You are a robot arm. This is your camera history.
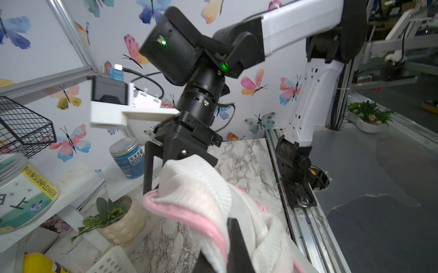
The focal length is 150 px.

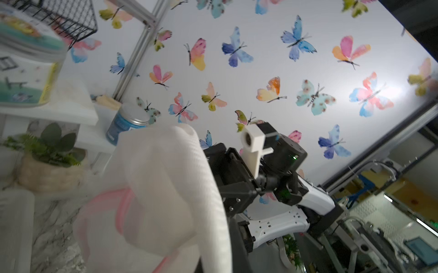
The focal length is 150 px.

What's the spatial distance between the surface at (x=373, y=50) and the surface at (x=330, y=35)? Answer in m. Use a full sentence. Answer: distance from the surface at (x=373, y=50) to the surface at (x=330, y=35) is roughly 0.161 metres
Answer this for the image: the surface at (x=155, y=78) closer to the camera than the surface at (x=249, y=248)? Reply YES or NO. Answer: NO
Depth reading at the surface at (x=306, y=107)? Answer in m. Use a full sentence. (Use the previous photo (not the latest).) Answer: The distance between the camera and the surface at (x=306, y=107) comes out to 0.357 metres.
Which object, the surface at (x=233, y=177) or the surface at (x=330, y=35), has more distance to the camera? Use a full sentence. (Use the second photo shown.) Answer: Depth comparison of the surface at (x=233, y=177) and the surface at (x=330, y=35): the farther is the surface at (x=330, y=35).
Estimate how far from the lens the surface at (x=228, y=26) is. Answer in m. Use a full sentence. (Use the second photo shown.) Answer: Seen from the camera, the surface at (x=228, y=26) lies at a depth of 0.619 metres.
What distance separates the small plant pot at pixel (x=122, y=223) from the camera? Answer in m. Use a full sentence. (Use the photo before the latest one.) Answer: In camera coordinates, the small plant pot at pixel (x=122, y=223) has a depth of 0.383 metres.
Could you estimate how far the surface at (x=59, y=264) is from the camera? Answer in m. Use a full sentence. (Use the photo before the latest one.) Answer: The distance between the lens and the surface at (x=59, y=264) is 0.337 metres.
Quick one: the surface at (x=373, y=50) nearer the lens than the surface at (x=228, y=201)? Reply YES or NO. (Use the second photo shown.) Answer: NO
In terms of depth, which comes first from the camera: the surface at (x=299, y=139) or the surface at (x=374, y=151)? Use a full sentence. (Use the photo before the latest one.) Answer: Of the surface at (x=299, y=139) and the surface at (x=374, y=151), the lower depth value goes to the surface at (x=299, y=139).
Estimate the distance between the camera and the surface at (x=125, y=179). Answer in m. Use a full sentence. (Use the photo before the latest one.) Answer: Along the camera's viewing axis, the surface at (x=125, y=179) is 0.400 metres out.
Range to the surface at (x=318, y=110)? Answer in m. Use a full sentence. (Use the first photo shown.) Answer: The surface at (x=318, y=110) lies at roughly 0.357 metres from the camera.
